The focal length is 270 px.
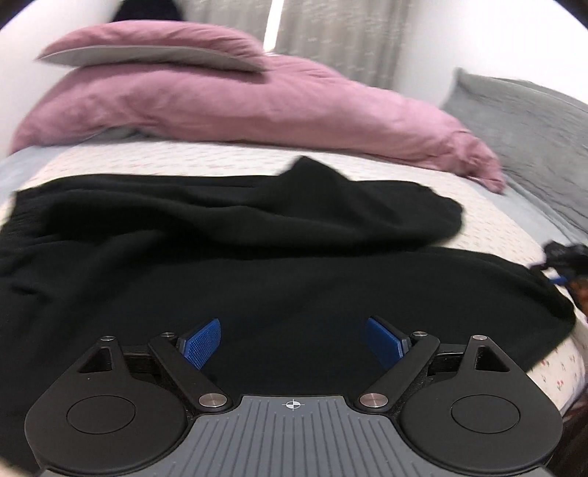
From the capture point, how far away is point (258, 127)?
1.884ft

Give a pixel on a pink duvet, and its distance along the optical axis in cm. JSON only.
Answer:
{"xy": [239, 103], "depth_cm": 53.9}

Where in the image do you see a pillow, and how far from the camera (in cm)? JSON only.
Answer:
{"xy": [147, 48], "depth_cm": 44.0}

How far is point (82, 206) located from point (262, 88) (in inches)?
19.70

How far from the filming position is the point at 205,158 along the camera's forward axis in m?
0.478

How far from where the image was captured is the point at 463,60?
1.314 m

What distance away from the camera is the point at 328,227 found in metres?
0.288

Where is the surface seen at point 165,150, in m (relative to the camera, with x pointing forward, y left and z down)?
(0.486, 0.265, -0.208)

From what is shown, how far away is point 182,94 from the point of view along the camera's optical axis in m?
0.495

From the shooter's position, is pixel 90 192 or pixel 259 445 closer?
pixel 259 445

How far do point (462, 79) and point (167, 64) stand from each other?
1779 mm

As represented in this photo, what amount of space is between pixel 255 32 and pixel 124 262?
236.5cm

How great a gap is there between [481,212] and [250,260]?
641 mm

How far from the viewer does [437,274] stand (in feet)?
0.987

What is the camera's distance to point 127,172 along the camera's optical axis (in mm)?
383

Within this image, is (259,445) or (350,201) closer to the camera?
(259,445)

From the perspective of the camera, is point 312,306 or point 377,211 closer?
point 312,306

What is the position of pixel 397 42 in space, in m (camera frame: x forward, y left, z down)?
(1.833, -0.941, -1.944)

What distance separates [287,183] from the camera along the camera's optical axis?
0.343 m
